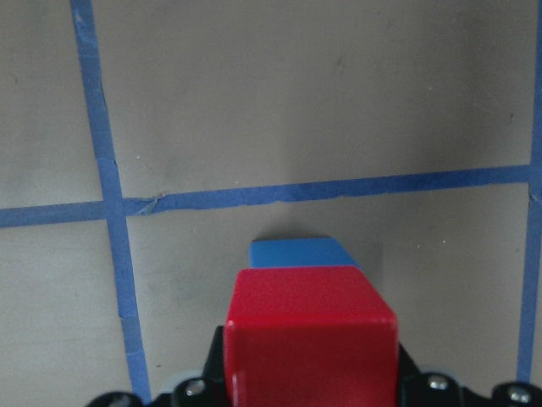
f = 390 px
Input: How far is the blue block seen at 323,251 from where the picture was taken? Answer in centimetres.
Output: 19.9
